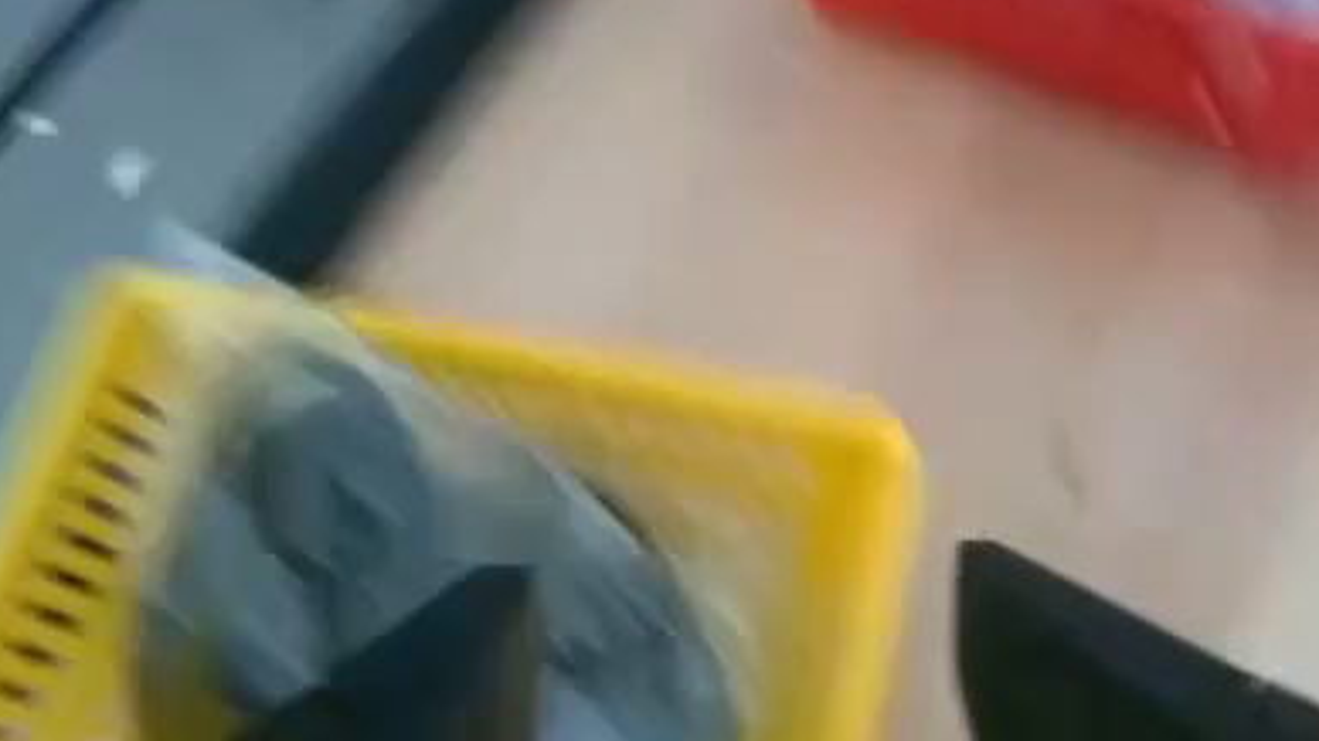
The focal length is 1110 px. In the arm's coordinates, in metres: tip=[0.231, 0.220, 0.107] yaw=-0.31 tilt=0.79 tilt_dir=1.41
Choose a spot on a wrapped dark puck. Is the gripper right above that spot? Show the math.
Wrapped dark puck: at (392, 565)
Where the gripper would land: (772, 700)
Offset right in the picture ≈ -0.062 m
Offset up in the picture ≈ 0.022 m
Picture right, in the arm's axes = (cos(yaw), sin(yaw)) = (cos(-0.31), sin(-0.31)) = (0.952, -0.305)
Picture up, in the arm's axes = (-sin(yaw), cos(yaw)) = (0.305, 0.952)
Move = offset right × picture right + offset up × picture up = -0.062 × (0.952, -0.305) + 0.022 × (0.305, 0.952) = (-0.052, 0.040) m
Goal = tip + move = (0.231, 0.220) + (-0.052, 0.040) = (0.179, 0.260) m
Distance to move = √((-0.052)² + 0.040²) = 0.066 m
Lined up (within 0.02 m)? 0.066 ≥ 0.02, so no
